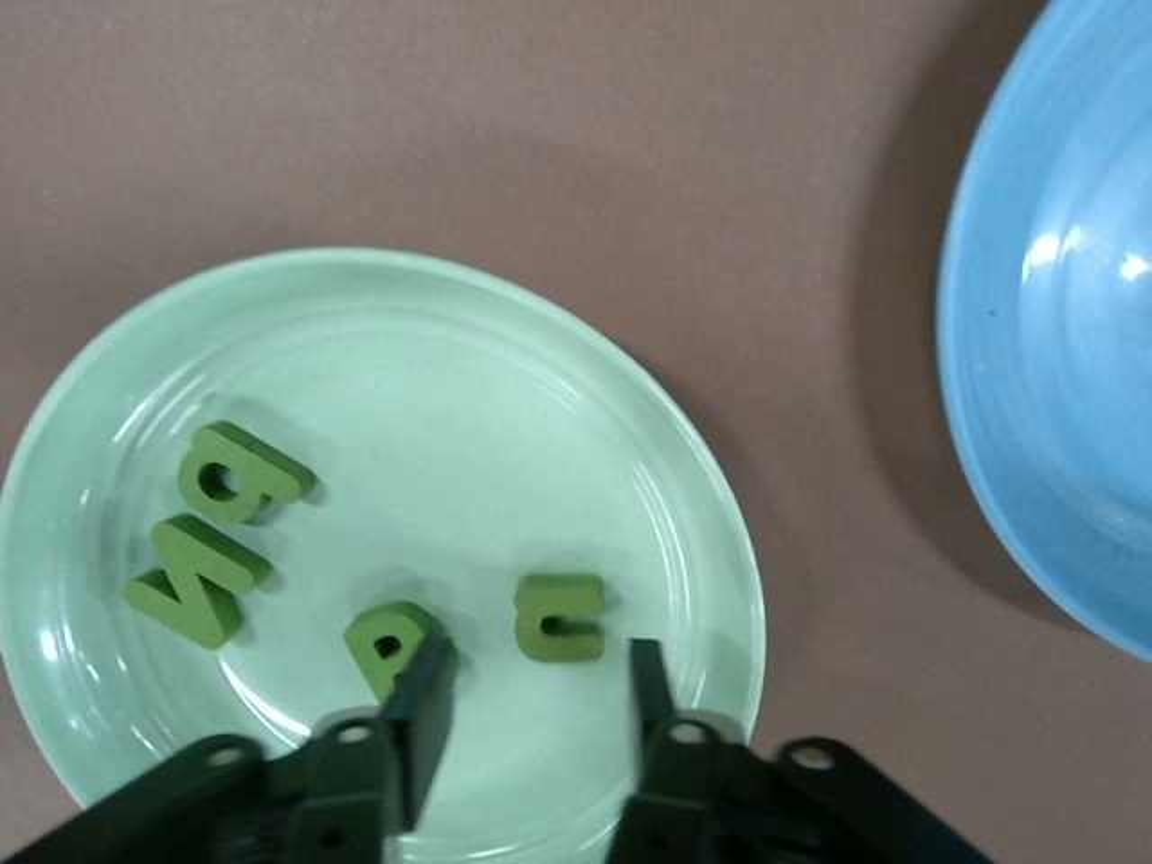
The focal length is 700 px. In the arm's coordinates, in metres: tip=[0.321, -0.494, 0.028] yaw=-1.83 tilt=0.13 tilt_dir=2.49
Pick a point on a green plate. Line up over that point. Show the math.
Green plate: at (486, 441)
Where the gripper would land: (547, 652)
Error right in the picture ~ -0.015 m
Error up in the picture ~ 0.056 m
Picture right, in the arm's axes = (cos(yaw), sin(yaw)) = (cos(-1.83), sin(-1.83)) = (-0.256, -0.967)
Picture up, in the arm's axes = (-sin(yaw), cos(yaw)) = (0.967, -0.256)
Move = error right * picture right + error up * picture up = -0.015 * (-0.256, -0.967) + 0.056 * (0.967, -0.256) = (0.058, 0.000) m
New position = tip + move = (0.321, -0.494) + (0.058, 0.000) = (0.379, -0.494) m
Distance to move = sqrt(0.058**2 + 0.000**2) = 0.058 m
Lined up before the move (within 0.02 m)? 0.058 >= 0.02, so no
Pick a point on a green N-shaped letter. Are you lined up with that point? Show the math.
Green N-shaped letter: at (209, 567)
Where the gripper would land: (547, 652)
Error right in the picture ~ -0.093 m
Error up in the picture ~ 0.022 m
Picture right, in the arm's axes = (cos(yaw), sin(yaw)) = (cos(-1.83), sin(-1.83)) = (-0.256, -0.967)
Picture up, in the arm's axes = (-sin(yaw), cos(yaw)) = (0.967, -0.256)
Move = error right * picture right + error up * picture up = -0.093 * (-0.256, -0.967) + 0.022 * (0.967, -0.256) = (0.045, 0.084) m
New position = tip + move = (0.321, -0.494) + (0.045, 0.084) = (0.366, -0.410) m
Distance to move = sqrt(0.045**2 + 0.084**2) = 0.095 m
Lined up (within 0.02 m)? 0.095 >= 0.02, so no
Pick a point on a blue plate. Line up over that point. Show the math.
Blue plate: at (1046, 278)
Where the gripper would land: (547, 652)
Error right in the picture ~ 0.122 m
Error up in the picture ~ 0.095 m
Picture right, in the arm's axes = (cos(yaw), sin(yaw)) = (cos(-1.83), sin(-1.83)) = (-0.256, -0.967)
Picture up, in the arm's axes = (-sin(yaw), cos(yaw)) = (0.967, -0.256)
Move = error right * picture right + error up * picture up = 0.122 * (-0.256, -0.967) + 0.095 * (0.967, -0.256) = (0.061, -0.142) m
New position = tip + move = (0.321, -0.494) + (0.061, -0.142) = (0.382, -0.636) m
Distance to move = sqrt(0.061**2 + (-0.142)**2) = 0.155 m
Lined up before the move (within 0.02 m)? 0.155 >= 0.02, so no
